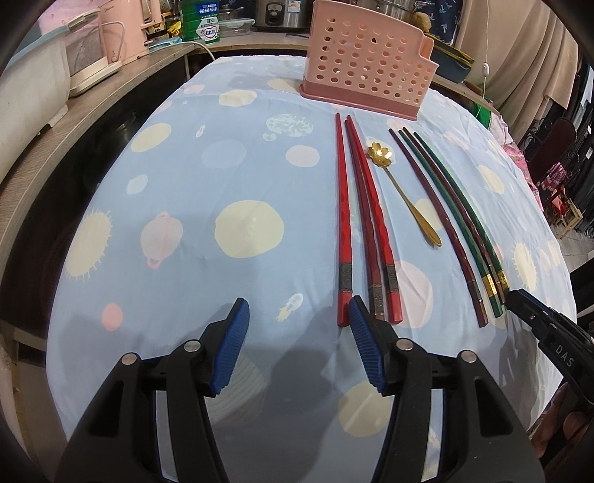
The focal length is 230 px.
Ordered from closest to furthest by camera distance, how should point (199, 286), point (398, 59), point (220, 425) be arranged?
point (220, 425) → point (199, 286) → point (398, 59)

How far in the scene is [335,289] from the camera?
0.445 ft

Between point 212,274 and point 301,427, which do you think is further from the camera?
point 212,274

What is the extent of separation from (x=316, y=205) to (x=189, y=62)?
27.18 inches

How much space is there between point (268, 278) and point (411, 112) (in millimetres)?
322

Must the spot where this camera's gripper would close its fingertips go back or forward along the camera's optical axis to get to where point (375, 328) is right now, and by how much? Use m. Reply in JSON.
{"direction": "back", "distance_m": 0.044}

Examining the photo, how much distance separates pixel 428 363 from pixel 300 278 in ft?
0.294

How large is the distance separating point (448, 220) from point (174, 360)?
21.8cm

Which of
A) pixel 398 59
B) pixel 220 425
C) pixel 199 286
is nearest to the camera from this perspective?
pixel 220 425

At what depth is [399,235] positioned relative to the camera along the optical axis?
0.531 ft

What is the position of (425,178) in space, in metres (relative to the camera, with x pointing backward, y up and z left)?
(-0.198, 0.063, -0.129)

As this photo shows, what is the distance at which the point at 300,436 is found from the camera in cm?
8.8

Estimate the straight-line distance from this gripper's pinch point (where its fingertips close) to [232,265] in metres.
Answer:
0.045

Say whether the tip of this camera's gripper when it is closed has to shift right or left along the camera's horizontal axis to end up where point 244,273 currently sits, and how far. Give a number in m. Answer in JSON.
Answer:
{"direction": "left", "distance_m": 0.032}

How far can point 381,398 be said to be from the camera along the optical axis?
0.102 m

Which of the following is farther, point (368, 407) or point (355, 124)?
point (355, 124)

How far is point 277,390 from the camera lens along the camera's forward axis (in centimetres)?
10.2

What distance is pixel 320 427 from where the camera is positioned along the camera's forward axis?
3.63 inches

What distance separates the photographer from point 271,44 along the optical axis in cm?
45.0

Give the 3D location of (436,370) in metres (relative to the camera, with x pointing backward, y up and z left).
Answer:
(-0.063, -0.048, -0.051)

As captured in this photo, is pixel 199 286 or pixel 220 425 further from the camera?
pixel 199 286

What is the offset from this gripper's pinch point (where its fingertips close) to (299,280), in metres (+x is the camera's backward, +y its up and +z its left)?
(-0.006, 0.011, -0.002)

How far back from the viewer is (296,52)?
47.5cm

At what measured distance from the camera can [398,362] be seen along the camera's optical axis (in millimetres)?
69

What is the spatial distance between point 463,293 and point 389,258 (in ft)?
0.239

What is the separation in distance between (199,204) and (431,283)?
0.180 m

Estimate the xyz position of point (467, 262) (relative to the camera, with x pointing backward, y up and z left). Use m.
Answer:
(-0.151, -0.017, -0.141)
